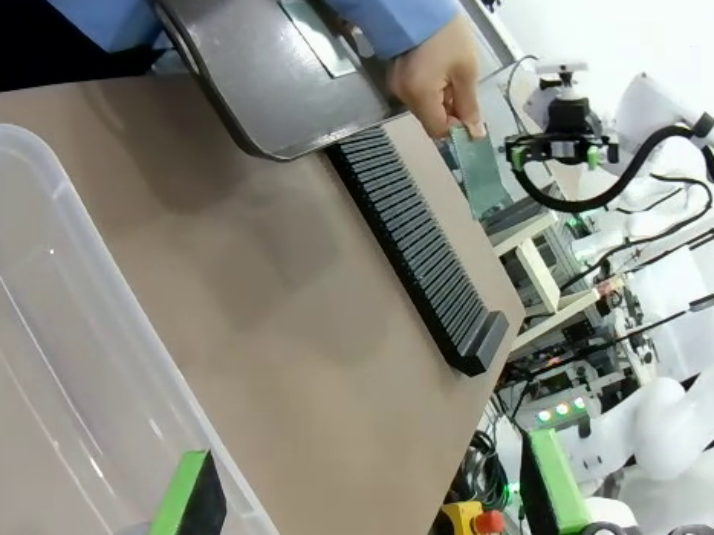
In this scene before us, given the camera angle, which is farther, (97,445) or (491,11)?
(491,11)

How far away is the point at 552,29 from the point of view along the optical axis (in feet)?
11.96

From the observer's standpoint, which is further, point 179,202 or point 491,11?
point 491,11

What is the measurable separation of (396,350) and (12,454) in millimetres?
486

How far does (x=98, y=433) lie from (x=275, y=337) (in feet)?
0.72

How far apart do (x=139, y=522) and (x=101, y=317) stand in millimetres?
149

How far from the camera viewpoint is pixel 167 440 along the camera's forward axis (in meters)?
0.32

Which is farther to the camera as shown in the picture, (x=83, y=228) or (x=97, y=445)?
(x=97, y=445)

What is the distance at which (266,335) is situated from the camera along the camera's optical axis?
1.718 ft

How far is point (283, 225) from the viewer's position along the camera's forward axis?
62.1 centimetres

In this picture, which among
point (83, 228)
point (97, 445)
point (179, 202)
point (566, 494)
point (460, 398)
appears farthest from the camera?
point (460, 398)

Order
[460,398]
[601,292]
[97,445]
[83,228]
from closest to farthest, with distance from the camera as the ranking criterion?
[83,228] → [97,445] → [460,398] → [601,292]

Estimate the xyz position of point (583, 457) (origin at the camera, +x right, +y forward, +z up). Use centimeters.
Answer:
(41.8, 91.8, -34.4)

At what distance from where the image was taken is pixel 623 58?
3.52m

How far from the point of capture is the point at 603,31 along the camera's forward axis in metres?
3.50

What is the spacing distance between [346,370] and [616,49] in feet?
12.71

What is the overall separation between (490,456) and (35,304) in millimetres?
884

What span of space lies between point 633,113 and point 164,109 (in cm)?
61.3

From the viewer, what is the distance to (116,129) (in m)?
0.48

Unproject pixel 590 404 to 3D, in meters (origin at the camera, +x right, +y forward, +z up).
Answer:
(1.285, 2.787, -0.735)

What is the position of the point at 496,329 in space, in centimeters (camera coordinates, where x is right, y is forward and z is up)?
(22.9, 89.0, -10.0)

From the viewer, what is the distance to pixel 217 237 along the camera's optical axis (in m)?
0.53

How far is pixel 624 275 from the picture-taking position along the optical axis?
258.3 centimetres
